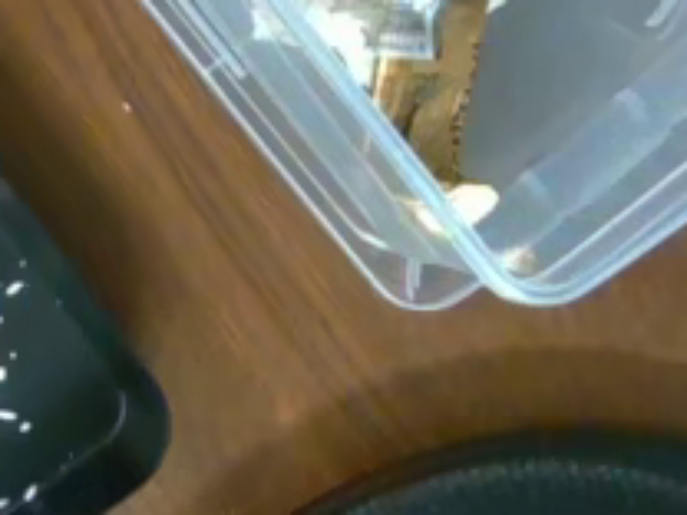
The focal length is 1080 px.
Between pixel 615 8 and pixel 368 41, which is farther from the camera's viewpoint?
pixel 615 8

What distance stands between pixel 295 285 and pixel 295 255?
11mm

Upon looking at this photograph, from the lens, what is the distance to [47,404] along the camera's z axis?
1.183 ft

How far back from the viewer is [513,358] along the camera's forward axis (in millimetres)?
415

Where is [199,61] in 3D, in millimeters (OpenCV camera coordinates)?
(-51, -69, 378)

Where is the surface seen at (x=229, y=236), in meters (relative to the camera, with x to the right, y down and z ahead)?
(-0.041, -0.008, 0.382)

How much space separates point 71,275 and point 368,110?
118 millimetres

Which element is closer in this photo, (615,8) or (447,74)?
(447,74)

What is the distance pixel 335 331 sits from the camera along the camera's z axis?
15.53 inches

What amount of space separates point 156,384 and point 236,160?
85 millimetres

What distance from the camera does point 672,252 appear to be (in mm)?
433

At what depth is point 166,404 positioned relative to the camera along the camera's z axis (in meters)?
0.354

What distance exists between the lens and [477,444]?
40.7cm

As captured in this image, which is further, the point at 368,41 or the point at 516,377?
the point at 516,377

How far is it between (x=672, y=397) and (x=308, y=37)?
0.736 ft

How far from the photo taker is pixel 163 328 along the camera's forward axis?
376 mm

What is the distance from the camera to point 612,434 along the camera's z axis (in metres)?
0.423

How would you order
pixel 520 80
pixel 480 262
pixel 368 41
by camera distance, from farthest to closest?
pixel 520 80, pixel 368 41, pixel 480 262

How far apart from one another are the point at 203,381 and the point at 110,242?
5.9cm

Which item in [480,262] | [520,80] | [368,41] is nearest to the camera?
[480,262]

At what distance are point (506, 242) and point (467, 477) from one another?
8.5 centimetres

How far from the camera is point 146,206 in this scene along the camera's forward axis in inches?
14.70

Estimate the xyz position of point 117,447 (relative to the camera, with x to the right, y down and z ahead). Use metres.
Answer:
(-0.078, 0.066, 0.364)
